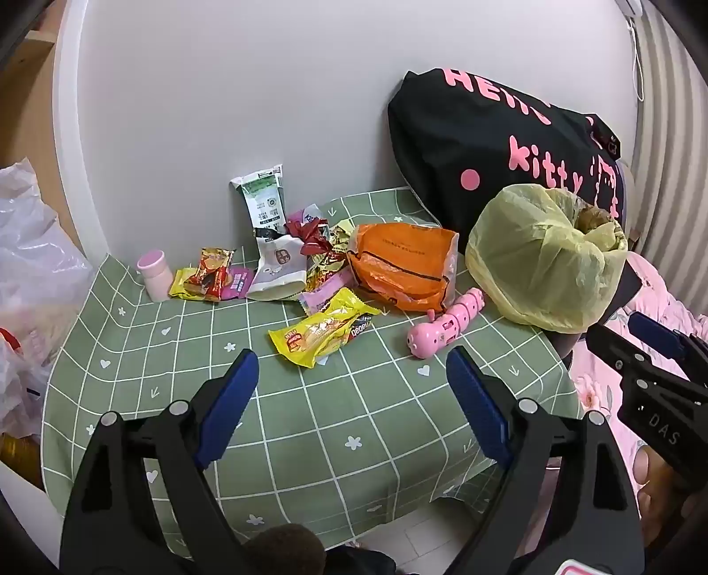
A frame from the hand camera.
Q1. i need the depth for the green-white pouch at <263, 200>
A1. About 38.3 centimeters

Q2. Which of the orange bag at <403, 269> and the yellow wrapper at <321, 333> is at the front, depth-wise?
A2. The yellow wrapper

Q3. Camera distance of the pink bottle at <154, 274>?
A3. About 32.1 centimeters

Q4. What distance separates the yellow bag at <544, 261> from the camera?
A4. About 26.8 centimeters

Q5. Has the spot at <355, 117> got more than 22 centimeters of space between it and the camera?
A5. Yep

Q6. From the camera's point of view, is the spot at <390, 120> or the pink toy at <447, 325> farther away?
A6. The spot at <390, 120>

